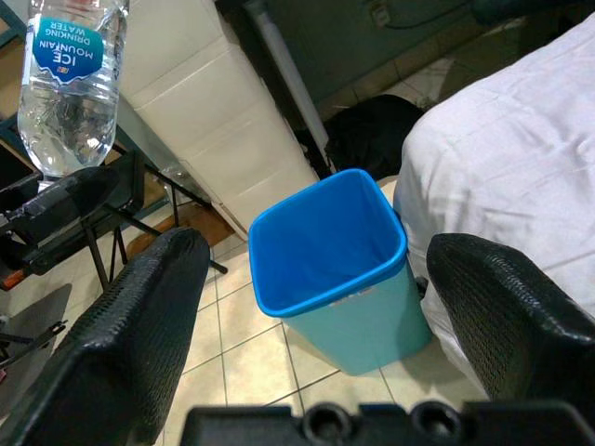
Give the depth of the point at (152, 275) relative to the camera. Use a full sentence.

Looking through the camera, the point at (152, 275) is about 7 centimetres away.

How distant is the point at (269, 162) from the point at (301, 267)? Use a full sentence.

The straight-line distance between the point at (301, 267) and the point at (269, 162) is 35 centimetres.

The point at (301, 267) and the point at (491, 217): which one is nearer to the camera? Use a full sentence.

In the depth comparison of the point at (301, 267) and the point at (491, 217), the closer one is the point at (491, 217).

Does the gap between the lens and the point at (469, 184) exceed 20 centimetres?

Yes.

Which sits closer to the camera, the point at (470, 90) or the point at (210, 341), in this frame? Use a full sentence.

Of the point at (470, 90) and the point at (210, 341), the shallower in depth is the point at (470, 90).

